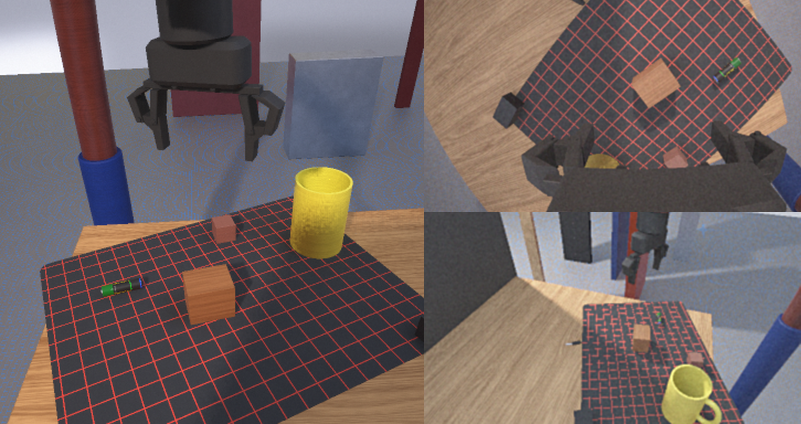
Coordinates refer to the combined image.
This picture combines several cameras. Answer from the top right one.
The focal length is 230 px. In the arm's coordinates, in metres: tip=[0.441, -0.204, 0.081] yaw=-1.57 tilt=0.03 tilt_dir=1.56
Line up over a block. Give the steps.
Block: pixel (655, 83)
Where the gripper would land: (648, 79)
Error right in the image ~ 0.009 m
Error up in the image ~ -0.007 m
Image right, in the arm's axes = (cos(yaw), sin(yaw)) = (cos(-1.57), sin(-1.57)) = (0.001, -1.000)
Image up, in the arm's axes = (-sin(yaw), cos(yaw)) = (1.000, 0.001)
Move = error right * image right + error up * image up = 0.009 * (0.001, -1.000) + (-0.007) * (1.000, 0.001) = (-0.007, -0.009) m
Target = tip + move = (0.441, -0.204) + (-0.007, -0.009) = (0.434, -0.213) m
Length of the move = sqrt((-0.007)**2 + (-0.009)**2) = 0.011 m
Lined up already (within 0.02 m)? 0.011 < 0.02, so yes
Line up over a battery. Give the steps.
Battery: pixel (727, 70)
Where the gripper would land: (648, 79)
Error right in the image ~ 0.124 m
Error up in the image ~ 0.006 m
Image right, in the arm's axes = (cos(yaw), sin(yaw)) = (cos(-1.57), sin(-1.57)) = (0.001, -1.000)
Image up, in the arm's axes = (-sin(yaw), cos(yaw)) = (1.000, 0.001)
Move = error right * image right + error up * image up = 0.124 * (0.001, -1.000) + 0.006 * (1.000, 0.001) = (0.006, -0.124) m
Target = tip + move = (0.441, -0.204) + (0.006, -0.124) = (0.447, -0.328) m
Length of the move = sqrt(0.006**2 + (-0.124)**2) = 0.124 m
Lined up already (within 0.02 m)? 0.124 >= 0.02, so no
